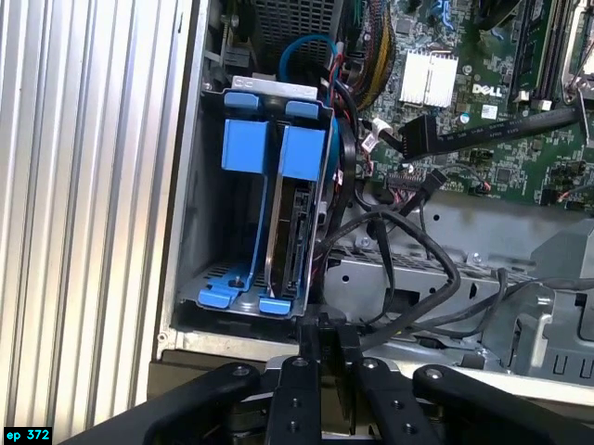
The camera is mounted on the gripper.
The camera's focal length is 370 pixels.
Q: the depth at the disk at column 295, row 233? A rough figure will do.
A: Approximately 20 cm
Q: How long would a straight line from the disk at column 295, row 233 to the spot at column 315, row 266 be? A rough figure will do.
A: Approximately 6 cm
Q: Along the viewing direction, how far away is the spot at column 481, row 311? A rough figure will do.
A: Approximately 24 cm
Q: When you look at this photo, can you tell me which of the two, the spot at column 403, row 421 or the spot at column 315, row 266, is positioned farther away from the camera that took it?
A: The spot at column 315, row 266
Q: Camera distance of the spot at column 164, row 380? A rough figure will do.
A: Approximately 18 cm
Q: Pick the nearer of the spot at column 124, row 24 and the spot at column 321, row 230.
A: The spot at column 321, row 230
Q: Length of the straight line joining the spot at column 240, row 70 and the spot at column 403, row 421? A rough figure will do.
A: Approximately 19 cm
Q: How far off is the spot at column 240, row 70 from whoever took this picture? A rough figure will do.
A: Approximately 21 cm
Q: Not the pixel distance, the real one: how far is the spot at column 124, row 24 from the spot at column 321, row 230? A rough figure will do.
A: Approximately 27 cm
